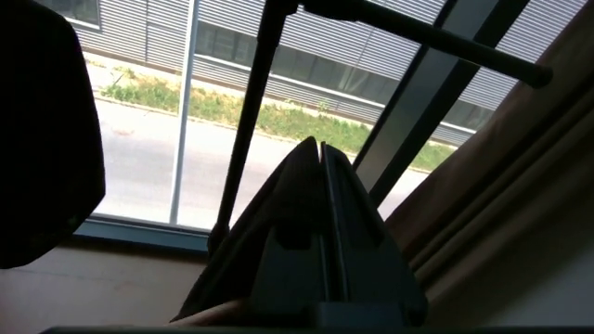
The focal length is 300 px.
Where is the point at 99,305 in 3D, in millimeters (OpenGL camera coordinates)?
(-726, -511, -1080)

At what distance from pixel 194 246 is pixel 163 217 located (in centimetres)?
24.2

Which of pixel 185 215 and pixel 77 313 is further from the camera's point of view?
pixel 185 215

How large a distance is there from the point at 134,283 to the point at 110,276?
93mm

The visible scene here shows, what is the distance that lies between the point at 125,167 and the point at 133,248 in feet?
1.174

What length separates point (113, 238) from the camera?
49.11 inches

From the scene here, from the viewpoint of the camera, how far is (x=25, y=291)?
40.72 inches

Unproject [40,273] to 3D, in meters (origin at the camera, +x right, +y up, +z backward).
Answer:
(-0.958, -0.397, -1.093)

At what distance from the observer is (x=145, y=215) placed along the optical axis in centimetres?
144.4

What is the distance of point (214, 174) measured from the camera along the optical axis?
1361 millimetres

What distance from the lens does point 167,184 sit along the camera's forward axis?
139.0 cm

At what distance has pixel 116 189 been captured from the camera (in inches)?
54.77

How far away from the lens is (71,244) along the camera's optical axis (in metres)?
1.206

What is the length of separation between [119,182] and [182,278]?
0.536 m

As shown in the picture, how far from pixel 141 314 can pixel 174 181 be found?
1.837 ft

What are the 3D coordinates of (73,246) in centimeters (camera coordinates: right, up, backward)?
(-91.9, -32.8, -120.8)

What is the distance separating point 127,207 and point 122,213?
0.049 meters

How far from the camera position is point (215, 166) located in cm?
133.6

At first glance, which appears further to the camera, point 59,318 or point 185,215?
point 185,215

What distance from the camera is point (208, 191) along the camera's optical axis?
1.413 metres
